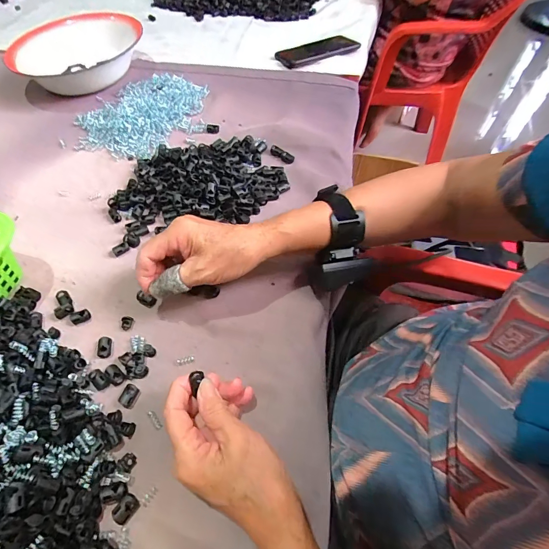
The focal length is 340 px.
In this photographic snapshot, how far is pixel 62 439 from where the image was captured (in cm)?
26.9

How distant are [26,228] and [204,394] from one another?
0.363 meters

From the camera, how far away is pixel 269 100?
632 millimetres

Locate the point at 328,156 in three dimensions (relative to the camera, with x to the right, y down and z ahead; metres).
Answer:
(0.077, -0.182, 0.532)

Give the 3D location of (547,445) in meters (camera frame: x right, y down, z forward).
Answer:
(0.150, 0.096, 0.212)

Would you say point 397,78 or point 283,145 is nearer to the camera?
point 283,145

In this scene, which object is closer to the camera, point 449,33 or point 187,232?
point 187,232

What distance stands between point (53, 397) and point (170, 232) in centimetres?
18.2

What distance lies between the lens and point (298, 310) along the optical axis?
371 mm

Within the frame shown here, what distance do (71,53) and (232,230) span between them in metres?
0.683

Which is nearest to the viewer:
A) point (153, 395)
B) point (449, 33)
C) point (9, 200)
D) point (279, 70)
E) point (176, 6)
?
point (153, 395)

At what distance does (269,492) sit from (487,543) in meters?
0.127

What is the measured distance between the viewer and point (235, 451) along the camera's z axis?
9.25 inches

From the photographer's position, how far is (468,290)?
45.8cm

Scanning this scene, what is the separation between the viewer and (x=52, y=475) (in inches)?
9.93

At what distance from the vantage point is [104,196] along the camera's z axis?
0.464 metres

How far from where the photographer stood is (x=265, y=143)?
1.737ft

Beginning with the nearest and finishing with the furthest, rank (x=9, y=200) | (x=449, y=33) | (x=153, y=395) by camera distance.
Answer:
(x=153, y=395) < (x=9, y=200) < (x=449, y=33)

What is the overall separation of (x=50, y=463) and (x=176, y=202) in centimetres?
30.9

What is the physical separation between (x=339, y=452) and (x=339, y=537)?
67mm

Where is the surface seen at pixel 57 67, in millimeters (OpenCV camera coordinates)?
(-475, -450, 680)

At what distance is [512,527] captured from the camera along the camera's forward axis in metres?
0.205

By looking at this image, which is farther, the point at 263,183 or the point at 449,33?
the point at 449,33
